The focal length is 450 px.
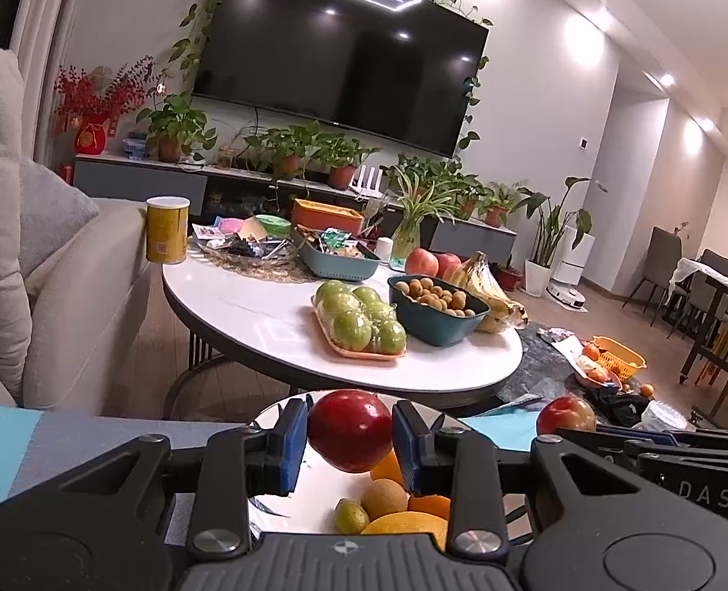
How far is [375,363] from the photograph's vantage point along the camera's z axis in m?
0.660

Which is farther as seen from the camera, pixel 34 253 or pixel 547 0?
pixel 547 0

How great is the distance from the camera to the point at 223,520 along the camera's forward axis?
64 mm

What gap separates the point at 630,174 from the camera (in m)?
3.851

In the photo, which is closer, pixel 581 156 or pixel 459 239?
pixel 459 239

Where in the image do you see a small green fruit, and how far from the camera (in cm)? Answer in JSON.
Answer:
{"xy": [350, 514], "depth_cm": 21.2}

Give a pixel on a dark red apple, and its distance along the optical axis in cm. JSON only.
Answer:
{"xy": [349, 430], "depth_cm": 13.6}

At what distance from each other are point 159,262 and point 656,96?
485.2 cm

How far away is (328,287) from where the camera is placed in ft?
2.436

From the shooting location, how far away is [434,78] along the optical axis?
248.7 cm

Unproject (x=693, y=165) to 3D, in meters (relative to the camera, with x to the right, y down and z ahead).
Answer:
(3.890, -1.553, 4.040)

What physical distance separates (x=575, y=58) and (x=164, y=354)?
3.467 meters

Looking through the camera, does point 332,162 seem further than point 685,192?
No

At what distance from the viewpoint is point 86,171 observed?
1775 mm

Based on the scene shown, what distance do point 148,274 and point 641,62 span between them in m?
4.357

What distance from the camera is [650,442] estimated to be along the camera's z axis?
139 mm

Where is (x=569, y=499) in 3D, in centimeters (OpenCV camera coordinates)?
(3.7, 3.5, 6.7)

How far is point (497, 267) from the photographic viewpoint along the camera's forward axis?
10.217 ft

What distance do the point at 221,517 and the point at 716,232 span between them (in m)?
6.081
